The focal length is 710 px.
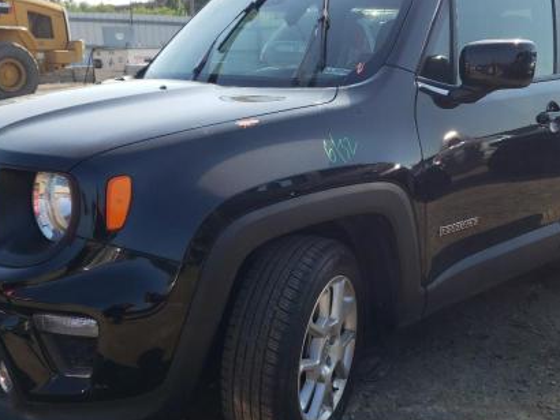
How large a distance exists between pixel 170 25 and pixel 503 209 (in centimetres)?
3957

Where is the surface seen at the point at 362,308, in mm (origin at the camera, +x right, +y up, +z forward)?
(331, -396, 2817)

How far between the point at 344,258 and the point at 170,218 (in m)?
0.74

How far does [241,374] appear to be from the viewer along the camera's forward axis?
7.48 feet

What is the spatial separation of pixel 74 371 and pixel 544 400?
6.59ft

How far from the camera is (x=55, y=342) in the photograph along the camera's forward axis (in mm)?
2069

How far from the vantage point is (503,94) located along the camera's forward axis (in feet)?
10.2

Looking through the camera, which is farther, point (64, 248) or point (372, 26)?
point (372, 26)

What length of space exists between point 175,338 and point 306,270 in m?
0.49

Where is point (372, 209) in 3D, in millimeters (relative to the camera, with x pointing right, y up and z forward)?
(332, 2, 2535)

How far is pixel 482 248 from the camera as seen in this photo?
3131 millimetres

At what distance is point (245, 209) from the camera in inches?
86.3

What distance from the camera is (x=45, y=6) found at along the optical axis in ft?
53.9

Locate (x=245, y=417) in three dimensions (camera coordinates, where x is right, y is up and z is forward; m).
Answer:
(-0.11, -0.69, 2.33)

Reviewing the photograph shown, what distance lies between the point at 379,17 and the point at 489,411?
67.8 inches

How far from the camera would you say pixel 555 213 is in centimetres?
350

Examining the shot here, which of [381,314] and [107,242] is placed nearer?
[107,242]

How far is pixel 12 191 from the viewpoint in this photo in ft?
7.22

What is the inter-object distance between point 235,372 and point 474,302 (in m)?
2.25

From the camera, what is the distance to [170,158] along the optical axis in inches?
83.0
